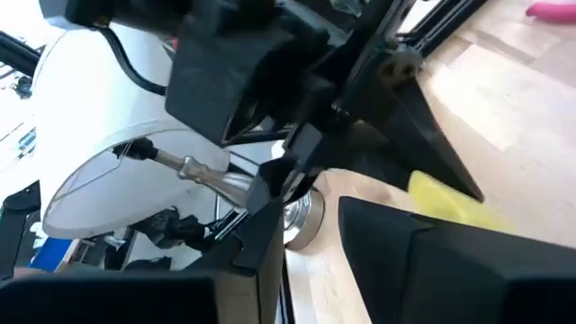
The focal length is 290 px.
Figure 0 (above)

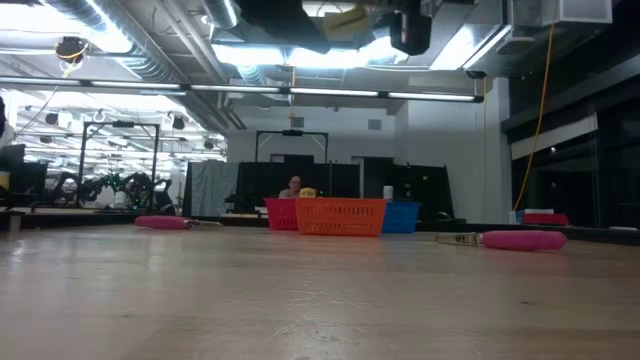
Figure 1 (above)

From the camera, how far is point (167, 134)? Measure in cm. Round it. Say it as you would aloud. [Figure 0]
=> forty-three centimetres
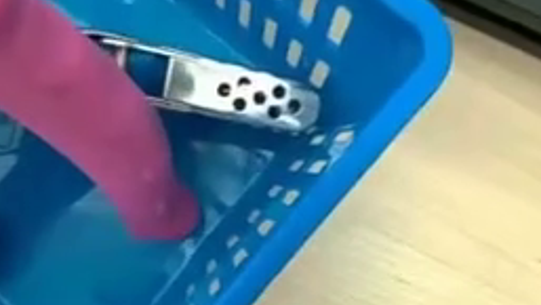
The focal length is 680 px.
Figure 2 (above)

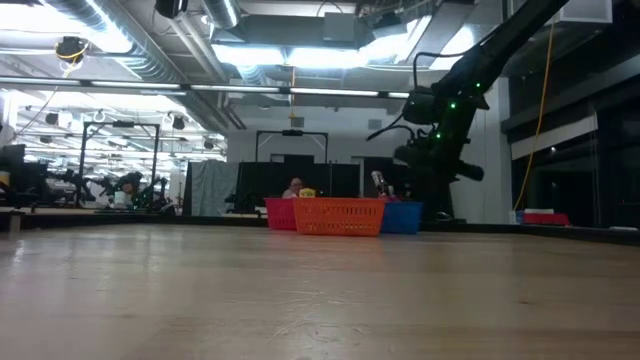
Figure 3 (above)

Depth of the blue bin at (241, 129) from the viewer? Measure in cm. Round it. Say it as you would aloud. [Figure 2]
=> sixteen centimetres
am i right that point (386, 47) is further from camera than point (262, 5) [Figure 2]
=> no
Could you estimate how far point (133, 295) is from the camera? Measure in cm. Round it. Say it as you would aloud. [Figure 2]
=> sixteen centimetres
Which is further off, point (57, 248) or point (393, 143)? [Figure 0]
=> point (57, 248)
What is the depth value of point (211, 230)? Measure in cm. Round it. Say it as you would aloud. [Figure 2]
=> sixteen centimetres
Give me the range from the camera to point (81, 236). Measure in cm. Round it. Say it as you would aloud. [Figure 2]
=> sixteen centimetres
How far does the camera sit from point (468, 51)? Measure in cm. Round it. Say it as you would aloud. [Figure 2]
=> seventeen centimetres
